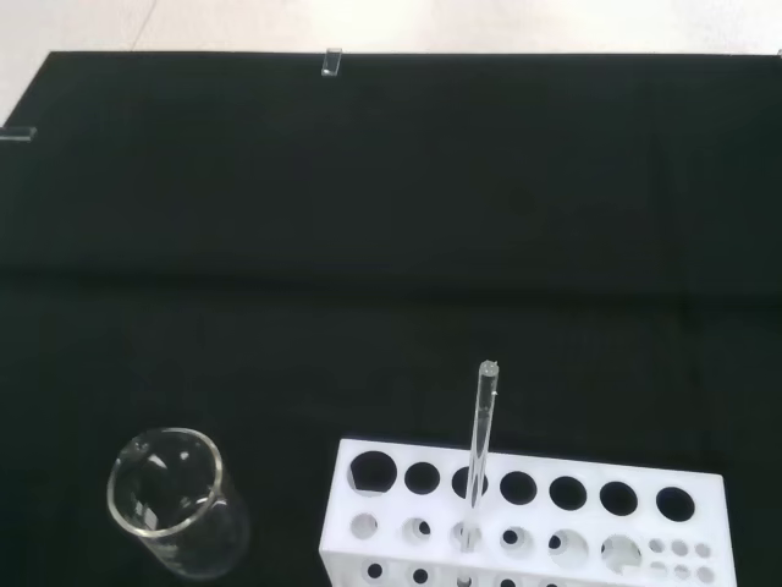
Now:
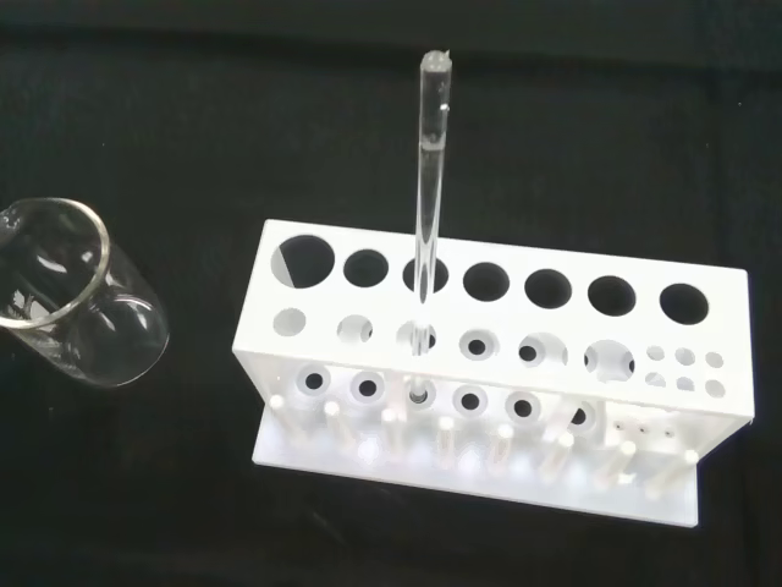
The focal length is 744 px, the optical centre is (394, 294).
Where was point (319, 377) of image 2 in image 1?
[379, 567]
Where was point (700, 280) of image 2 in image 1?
[686, 484]
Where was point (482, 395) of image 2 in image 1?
[517, 581]
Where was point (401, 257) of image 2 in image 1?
[449, 468]
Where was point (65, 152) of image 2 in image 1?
[162, 375]
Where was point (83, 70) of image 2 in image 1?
[176, 306]
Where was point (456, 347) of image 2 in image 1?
[497, 544]
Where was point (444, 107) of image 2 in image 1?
[493, 393]
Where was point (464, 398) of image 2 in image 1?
[503, 582]
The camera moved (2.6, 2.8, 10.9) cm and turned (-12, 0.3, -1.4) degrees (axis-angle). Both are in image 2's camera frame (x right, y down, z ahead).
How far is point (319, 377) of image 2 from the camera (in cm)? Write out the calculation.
Same point in image 1: (379, 567)
Lens distortion: small
Without the rotation = (379, 567) rotated by (12, -0.3, 1.4) degrees = (371, 400)
Parallax in x = 371 − 319 = 52 px
Pixels from centre = 371 − 394 = -23 px
Depth = (focal length × move right − pixels from centre × move ahead) ÷ parallax = (744 × 2.6 − (-23) × 10.9) ÷ 52 = (1934.4 − (-250.7)) ÷ 52 = 2185.1 ÷ 52 = 42.0 cm
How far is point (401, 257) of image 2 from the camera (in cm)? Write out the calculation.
Same point in image 1: (449, 468)
Lens distortion: small
Without the rotation = (449, 468) rotated by (12, -0.3, 1.4) degrees = (441, 310)
Parallax in y = 310 − 257 = 53 px
Pixels from centre = 310 − 294 = 16 px
Depth = (focal length × move down − pixels from centre × move ahead) ÷ parallax = (744 × 2.8 − 16 × 10.9) ÷ 53 = (2083.2 − 174.4) ÷ 53 = 1908.8 ÷ 53 = 36.0 cm
